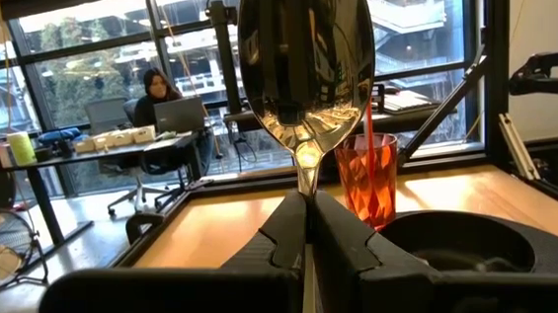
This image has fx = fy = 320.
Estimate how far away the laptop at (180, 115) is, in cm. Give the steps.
Physical span ≈ 33.0 cm
Opposite edges: (156, 119), (201, 112)
Span in the image = √((201 - 156)² + (119 - 112)²) = 46 px
Depth = focal length × physical span / span in the image = 320 × 33.0 / 46 = 229.6 cm
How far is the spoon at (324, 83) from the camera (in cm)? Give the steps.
Physical span ≈ 4.5 cm
Opposite edges: (243, 83), (372, 83)
Span in the image = 372 - 243 = 129 px
Depth = focal length × physical span / span in the image = 320 × 4.5 / 129 = 11.2 cm
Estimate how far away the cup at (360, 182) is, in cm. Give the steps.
Physical span ≈ 7.8 cm
Opposite edges: (341, 182), (395, 182)
Span in the image = 395 - 341 = 54 px
Depth = focal length × physical span / span in the image = 320 × 7.8 / 54 = 46.2 cm
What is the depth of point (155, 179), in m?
3.45
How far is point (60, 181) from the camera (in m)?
3.57
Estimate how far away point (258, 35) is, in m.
0.11
